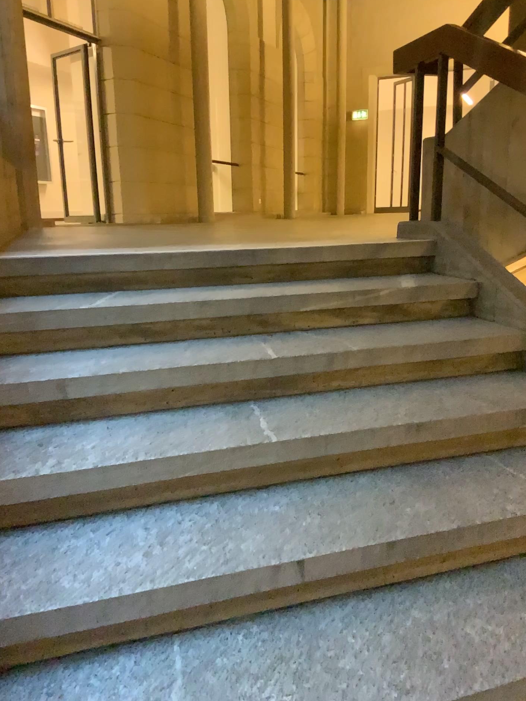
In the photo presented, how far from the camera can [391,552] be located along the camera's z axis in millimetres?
1461

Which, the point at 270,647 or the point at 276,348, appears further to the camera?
the point at 276,348

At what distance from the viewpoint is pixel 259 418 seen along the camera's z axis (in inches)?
71.6

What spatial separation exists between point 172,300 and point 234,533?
0.97m

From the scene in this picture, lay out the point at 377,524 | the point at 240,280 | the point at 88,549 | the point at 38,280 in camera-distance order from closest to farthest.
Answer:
the point at 88,549 → the point at 377,524 → the point at 38,280 → the point at 240,280

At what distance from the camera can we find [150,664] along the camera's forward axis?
4.14 ft

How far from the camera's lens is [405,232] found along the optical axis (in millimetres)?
2885

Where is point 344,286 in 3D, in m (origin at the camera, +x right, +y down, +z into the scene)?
(0.33, -0.26, 2.42)

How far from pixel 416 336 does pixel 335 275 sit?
1.97 ft

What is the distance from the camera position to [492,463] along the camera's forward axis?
6.02ft

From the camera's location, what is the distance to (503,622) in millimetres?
1382

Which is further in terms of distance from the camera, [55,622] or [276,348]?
[276,348]

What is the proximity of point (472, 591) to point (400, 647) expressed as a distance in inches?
11.6

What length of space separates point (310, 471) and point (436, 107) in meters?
2.16

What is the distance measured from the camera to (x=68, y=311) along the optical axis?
2051mm

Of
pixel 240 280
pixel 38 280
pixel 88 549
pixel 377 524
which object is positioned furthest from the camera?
pixel 240 280

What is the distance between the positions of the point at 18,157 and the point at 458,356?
3.45 metres

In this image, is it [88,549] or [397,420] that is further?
[397,420]

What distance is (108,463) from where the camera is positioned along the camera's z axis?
1.53 meters

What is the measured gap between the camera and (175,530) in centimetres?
149

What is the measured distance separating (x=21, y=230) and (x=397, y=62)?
2371 mm

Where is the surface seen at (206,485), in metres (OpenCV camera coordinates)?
(-0.16, 0.38, 1.67)

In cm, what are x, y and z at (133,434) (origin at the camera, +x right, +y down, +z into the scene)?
(-37, 24, 171)
